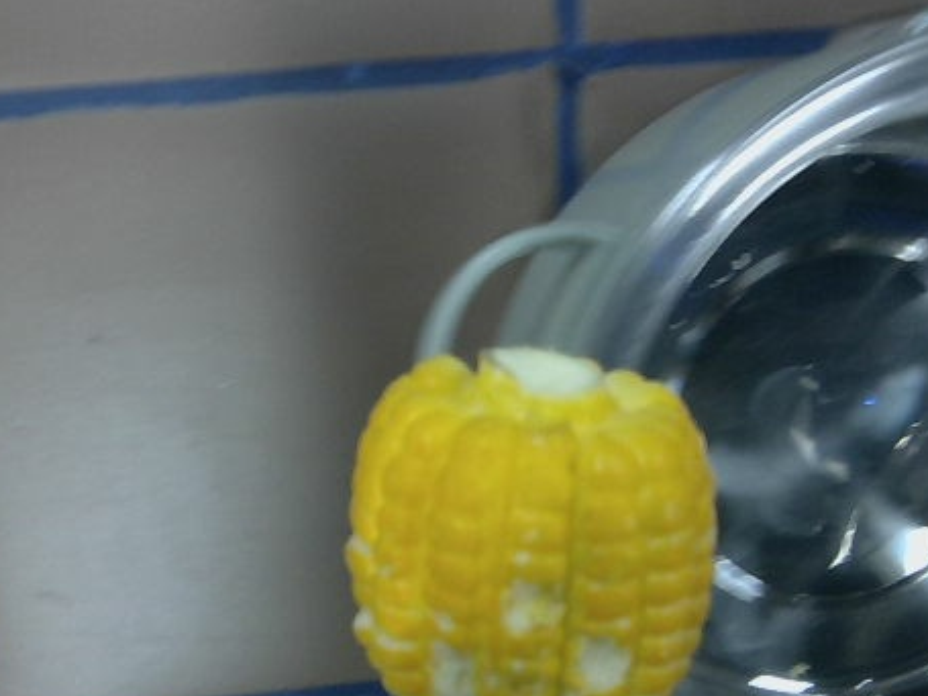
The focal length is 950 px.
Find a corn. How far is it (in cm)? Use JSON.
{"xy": [531, 545], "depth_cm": 11.4}
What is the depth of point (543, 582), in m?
0.114
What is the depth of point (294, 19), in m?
0.338
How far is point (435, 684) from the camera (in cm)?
12.1
